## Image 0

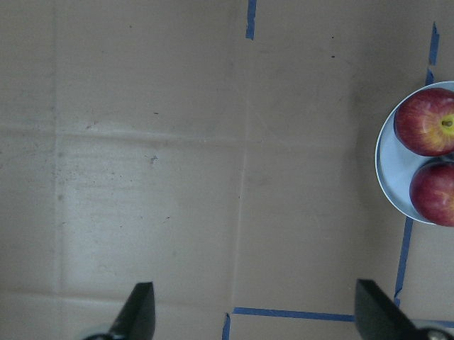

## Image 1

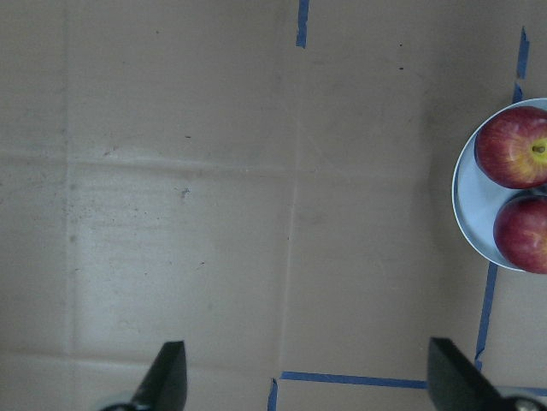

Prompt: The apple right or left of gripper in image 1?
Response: right

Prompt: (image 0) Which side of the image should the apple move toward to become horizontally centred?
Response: left

